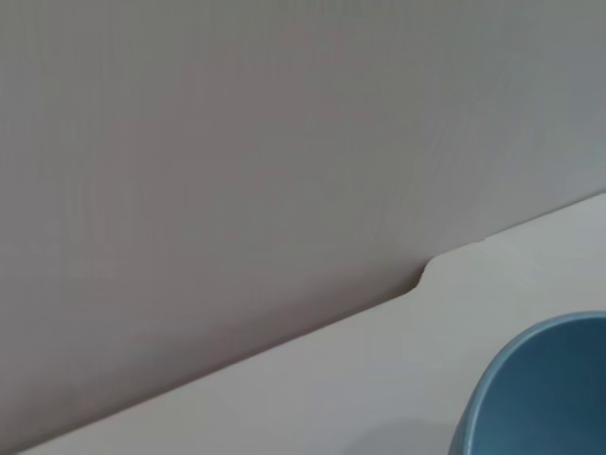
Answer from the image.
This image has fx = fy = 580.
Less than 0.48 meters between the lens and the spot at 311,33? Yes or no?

yes

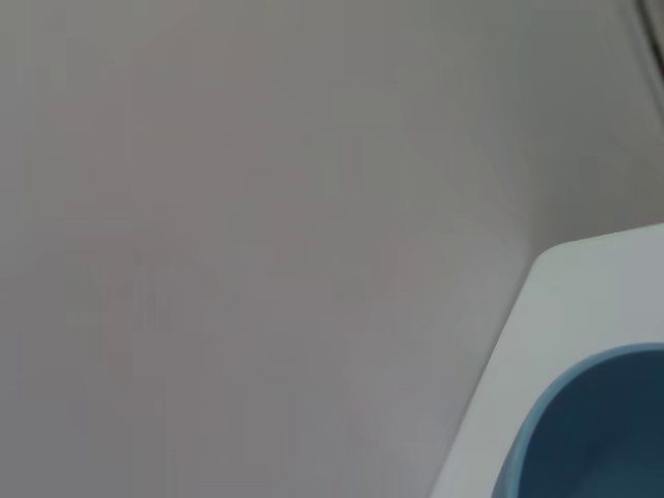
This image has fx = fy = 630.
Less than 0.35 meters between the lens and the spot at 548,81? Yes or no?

no

